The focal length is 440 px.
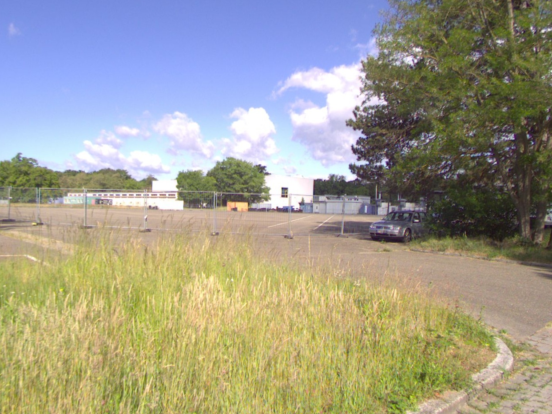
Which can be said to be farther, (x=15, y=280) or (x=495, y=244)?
(x=495, y=244)

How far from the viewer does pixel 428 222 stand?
63.0ft

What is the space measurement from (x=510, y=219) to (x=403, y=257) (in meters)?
7.34

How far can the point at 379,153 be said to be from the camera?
91.9 ft

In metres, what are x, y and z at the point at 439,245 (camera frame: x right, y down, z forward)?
(6.02, 1.38, 17.01)

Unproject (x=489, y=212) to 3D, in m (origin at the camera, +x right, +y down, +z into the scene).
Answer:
(8.07, 0.20, 17.72)

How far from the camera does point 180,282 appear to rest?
5999 mm

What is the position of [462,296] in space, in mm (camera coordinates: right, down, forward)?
(3281, 1518, 8143)

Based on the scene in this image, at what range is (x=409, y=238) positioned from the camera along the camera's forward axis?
20.4 metres

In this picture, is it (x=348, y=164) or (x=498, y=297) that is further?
(x=348, y=164)

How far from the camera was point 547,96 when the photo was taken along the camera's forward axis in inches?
545

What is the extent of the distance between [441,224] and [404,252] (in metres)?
3.65

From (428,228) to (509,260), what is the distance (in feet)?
19.3

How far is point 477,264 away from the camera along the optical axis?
1305 centimetres

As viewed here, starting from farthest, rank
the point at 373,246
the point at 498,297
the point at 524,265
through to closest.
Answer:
the point at 373,246 → the point at 524,265 → the point at 498,297

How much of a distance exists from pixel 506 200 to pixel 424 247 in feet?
14.4

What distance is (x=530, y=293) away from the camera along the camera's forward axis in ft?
28.6

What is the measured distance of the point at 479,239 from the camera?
54.8ft

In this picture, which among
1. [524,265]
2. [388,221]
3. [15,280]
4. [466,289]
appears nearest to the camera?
[15,280]

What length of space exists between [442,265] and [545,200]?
7105mm

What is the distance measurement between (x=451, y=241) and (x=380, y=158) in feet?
30.3

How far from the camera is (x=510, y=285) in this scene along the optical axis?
9.37 metres

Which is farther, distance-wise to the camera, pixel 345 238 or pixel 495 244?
pixel 345 238
